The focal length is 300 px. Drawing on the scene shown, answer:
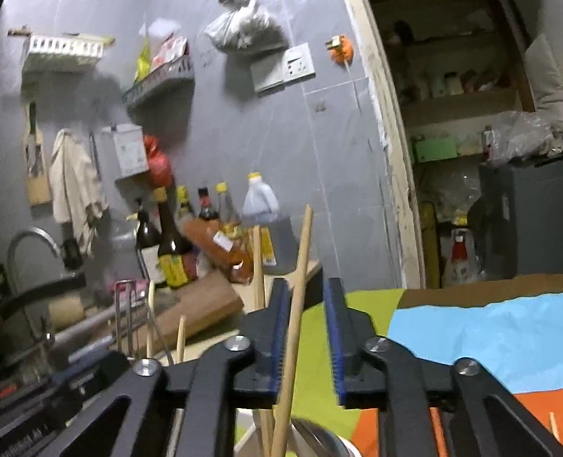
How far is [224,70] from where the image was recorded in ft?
2.508

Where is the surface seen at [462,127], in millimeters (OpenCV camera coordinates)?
(1147, -634, 1558)

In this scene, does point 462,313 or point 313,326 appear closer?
point 462,313

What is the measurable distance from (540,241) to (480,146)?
95.0 cm

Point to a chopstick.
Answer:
(290, 346)

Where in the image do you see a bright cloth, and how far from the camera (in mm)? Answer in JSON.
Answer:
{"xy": [523, 351], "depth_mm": 225}

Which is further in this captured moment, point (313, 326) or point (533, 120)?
point (533, 120)

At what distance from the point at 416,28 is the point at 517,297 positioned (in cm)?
191.0

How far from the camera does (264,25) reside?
59.8cm

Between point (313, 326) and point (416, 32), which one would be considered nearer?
point (313, 326)

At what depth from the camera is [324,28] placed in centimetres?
60.4

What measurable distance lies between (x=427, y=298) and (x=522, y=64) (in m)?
1.741

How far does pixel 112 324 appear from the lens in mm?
644

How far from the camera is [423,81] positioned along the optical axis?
5.157 feet

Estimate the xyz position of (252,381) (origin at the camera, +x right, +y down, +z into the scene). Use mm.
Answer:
(-8, 42, 73)

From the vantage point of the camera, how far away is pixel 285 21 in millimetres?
640

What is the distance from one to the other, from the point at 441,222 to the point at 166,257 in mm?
1600

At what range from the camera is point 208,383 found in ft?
0.219

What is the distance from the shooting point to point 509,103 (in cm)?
133.8
